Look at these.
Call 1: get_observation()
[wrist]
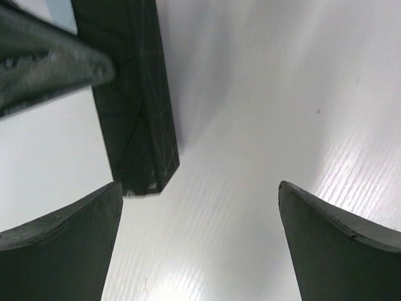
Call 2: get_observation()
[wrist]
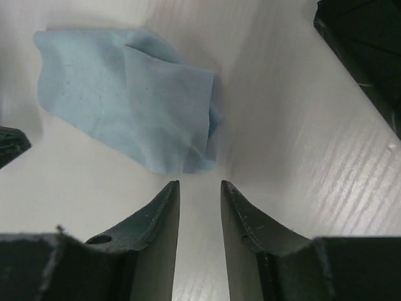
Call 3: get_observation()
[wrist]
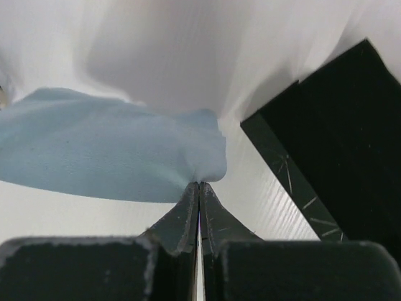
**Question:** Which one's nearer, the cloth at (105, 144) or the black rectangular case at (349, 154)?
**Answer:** The cloth.

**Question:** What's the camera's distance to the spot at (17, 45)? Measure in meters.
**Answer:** 0.268 m.

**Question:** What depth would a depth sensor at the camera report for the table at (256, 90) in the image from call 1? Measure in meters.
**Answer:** 0.229 m.

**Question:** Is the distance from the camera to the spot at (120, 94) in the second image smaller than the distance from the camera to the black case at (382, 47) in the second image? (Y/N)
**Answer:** N.

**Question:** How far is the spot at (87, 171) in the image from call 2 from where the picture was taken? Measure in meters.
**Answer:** 0.197 m.

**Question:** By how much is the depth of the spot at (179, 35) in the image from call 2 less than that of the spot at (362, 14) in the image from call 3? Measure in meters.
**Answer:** 0.056 m.

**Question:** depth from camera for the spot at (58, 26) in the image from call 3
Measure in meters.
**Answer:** 0.259 m.

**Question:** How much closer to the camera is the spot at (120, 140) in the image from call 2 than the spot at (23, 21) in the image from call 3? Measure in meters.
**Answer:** 0.081 m.

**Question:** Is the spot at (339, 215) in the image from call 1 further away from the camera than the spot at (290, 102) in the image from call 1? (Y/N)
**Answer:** N.

